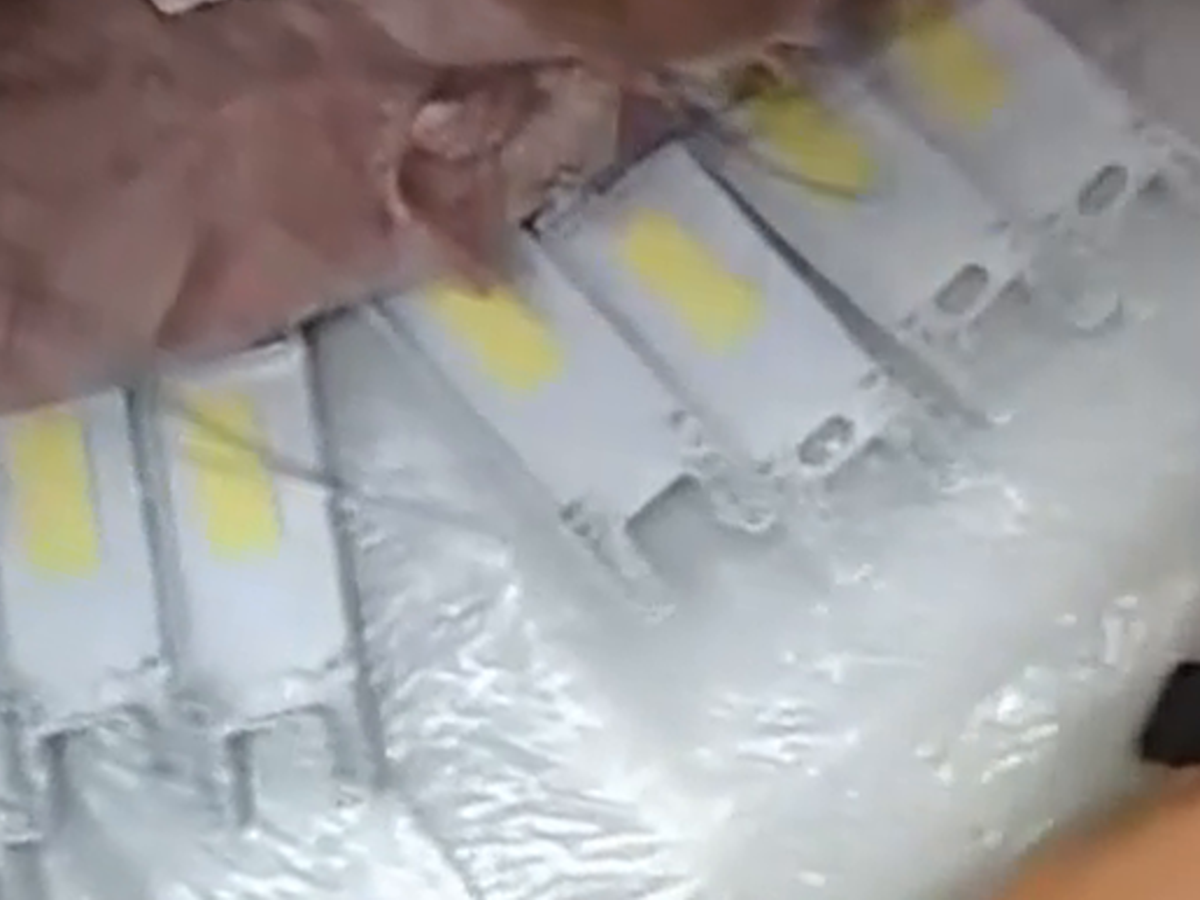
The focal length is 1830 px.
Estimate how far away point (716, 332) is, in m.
0.401
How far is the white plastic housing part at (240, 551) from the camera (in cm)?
39.5
